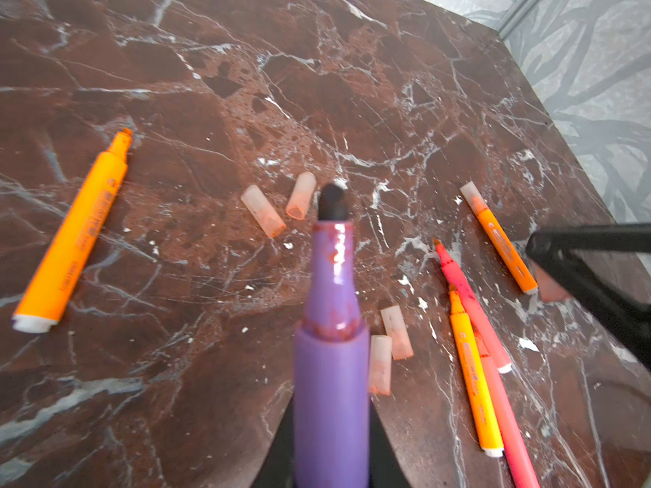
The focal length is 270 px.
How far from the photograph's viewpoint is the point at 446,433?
0.203 metres

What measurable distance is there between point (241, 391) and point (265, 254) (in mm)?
83

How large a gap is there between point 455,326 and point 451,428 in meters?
0.073

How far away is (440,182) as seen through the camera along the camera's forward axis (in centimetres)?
31.7

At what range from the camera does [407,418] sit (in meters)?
0.196

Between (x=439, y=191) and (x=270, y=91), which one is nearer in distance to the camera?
(x=270, y=91)

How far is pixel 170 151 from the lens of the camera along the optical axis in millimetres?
202

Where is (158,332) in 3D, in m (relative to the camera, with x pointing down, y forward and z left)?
(0.047, 0.159, 0.095)

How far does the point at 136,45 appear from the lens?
224mm

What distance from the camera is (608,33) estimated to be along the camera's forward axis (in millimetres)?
515

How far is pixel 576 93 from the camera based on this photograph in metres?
0.568

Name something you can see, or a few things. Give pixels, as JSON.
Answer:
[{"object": "purple pen", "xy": [330, 359]}]

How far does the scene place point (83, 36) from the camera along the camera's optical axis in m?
0.209

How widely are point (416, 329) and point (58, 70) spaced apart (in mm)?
316

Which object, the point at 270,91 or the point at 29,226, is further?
the point at 270,91

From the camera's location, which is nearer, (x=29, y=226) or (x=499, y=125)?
(x=29, y=226)

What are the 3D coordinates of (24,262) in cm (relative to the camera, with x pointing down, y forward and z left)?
(0.9, 14.8, 15.7)

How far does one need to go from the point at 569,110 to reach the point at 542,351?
574 millimetres
